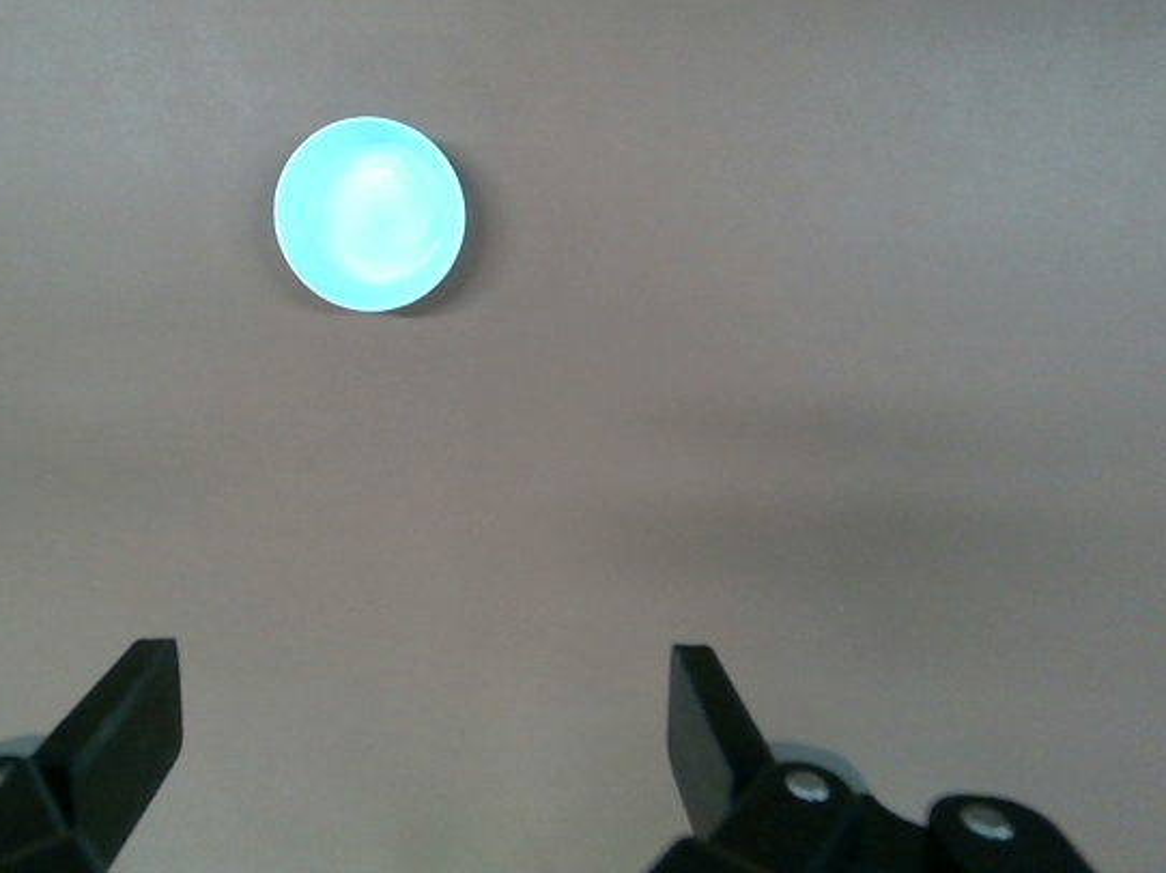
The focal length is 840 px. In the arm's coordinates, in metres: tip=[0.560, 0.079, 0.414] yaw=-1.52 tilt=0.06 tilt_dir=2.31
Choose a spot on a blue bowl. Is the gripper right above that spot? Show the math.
Blue bowl: pixel (368, 216)
Spot straight below the gripper: (494, 353)
Offset right in the picture ≈ -0.082 m
Offset up in the picture ≈ 0.094 m
Picture right, in the arm's axes = (cos(yaw), sin(yaw)) = (cos(-1.52), sin(-1.52)) = (0.051, -0.999)
Picture up, in the arm's axes = (-sin(yaw), cos(yaw)) = (0.999, 0.051)
Move = offset right * picture right + offset up * picture up = -0.082 * (0.051, -0.999) + 0.094 * (0.999, 0.051) = (0.090, 0.087) m
New position = tip + move = (0.560, 0.079) + (0.090, 0.087) = (0.650, 0.166) m
Distance to move = sqrt(0.090^2 + 0.087^2) = 0.125 m
Lined up (within 0.02 m)? 0.125 >= 0.02, so no
